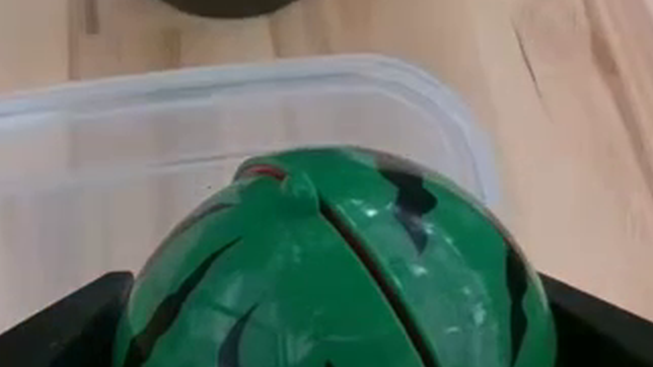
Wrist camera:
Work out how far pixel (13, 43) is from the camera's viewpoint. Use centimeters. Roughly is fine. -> 22 cm.
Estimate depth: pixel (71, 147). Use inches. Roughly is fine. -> 8 in.
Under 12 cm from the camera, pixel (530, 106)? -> No.
